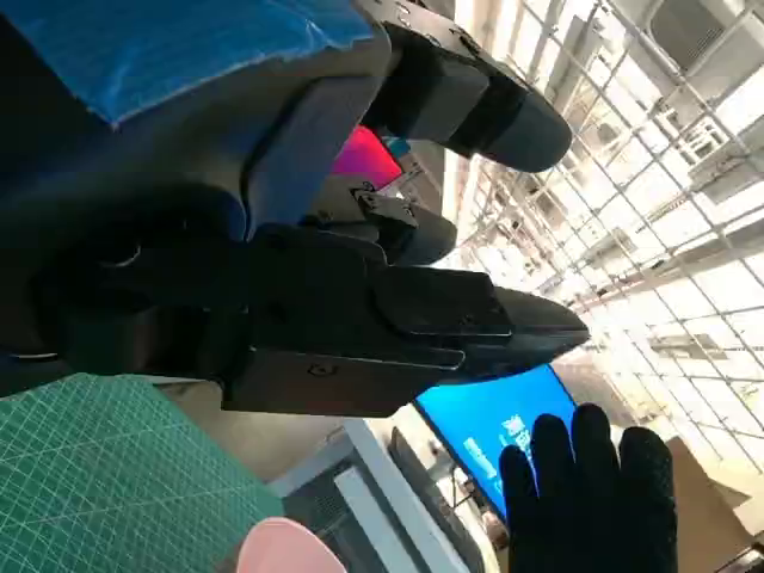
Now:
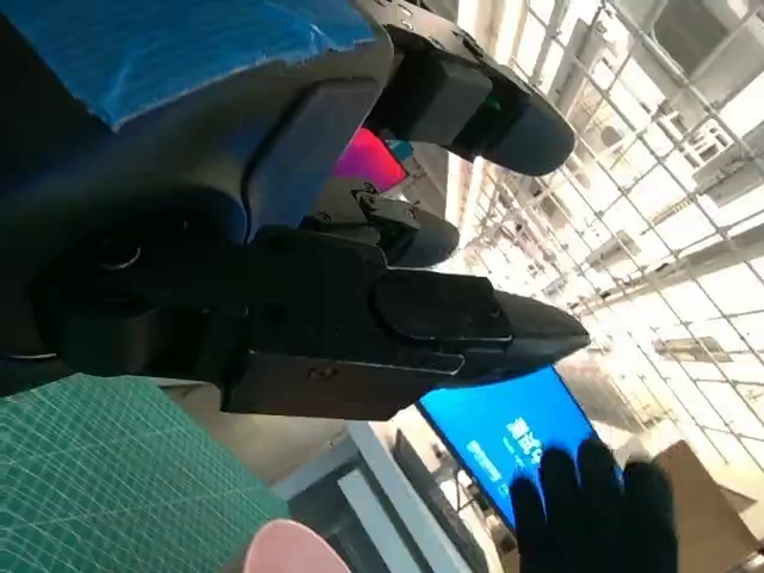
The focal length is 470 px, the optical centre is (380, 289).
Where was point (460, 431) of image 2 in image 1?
[457, 429]
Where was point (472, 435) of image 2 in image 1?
[468, 432]
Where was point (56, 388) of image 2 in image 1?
[49, 387]
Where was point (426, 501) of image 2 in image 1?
[422, 499]
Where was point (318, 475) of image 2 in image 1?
[313, 473]
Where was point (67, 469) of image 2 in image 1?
[58, 467]
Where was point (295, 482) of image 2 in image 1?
[291, 480]
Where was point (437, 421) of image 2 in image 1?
[434, 420]
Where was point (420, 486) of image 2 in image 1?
[416, 483]
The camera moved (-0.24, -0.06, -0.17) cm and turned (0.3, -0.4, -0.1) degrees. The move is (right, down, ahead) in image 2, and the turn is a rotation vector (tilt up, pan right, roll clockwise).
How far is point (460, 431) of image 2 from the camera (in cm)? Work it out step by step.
Match in image 1: (457, 429)
Lens distortion: small
Without the rotation = (457, 429) rotated by (-0.3, 0.4, 0.1) degrees = (460, 432)
Shift in y = 432 - 431 = 1 px, too small to triangulate
Depth by eye: about 114.1 cm
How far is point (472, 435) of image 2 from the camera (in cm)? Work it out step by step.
Match in image 1: (468, 432)
Lens distortion: small
Without the rotation = (468, 432) rotated by (-0.3, 0.4, 0.1) degrees = (471, 435)
Shift in x = 471 - 472 = -1 px, too small to triangulate
Depth by eye: about 114.4 cm
